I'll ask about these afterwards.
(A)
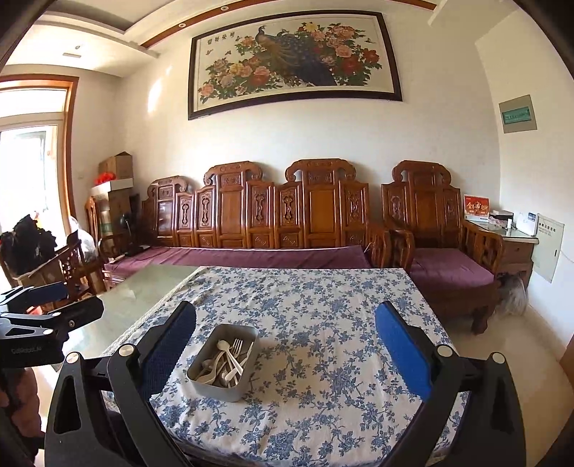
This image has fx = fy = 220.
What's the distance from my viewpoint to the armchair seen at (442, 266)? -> 1.057 m
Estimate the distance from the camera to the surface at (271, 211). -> 1.681 m
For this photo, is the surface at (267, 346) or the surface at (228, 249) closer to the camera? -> the surface at (267, 346)
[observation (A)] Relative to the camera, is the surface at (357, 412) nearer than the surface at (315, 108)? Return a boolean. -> true
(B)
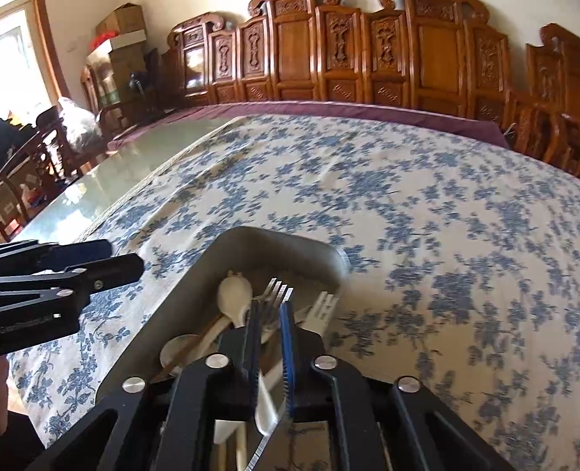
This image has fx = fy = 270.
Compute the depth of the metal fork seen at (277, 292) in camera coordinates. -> 0.218 m
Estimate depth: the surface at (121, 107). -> 1.378 m
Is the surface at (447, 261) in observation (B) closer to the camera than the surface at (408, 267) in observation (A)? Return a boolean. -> true
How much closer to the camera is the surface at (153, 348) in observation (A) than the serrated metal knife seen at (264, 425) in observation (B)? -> 0.070 m
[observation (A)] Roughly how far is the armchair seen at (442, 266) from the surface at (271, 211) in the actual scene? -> 1.251 m
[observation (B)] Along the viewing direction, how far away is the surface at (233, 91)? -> 1.401 m
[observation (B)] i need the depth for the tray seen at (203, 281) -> 0.230 m
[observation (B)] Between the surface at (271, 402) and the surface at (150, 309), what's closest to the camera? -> the surface at (271, 402)
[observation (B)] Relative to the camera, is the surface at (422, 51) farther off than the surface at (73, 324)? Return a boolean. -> true
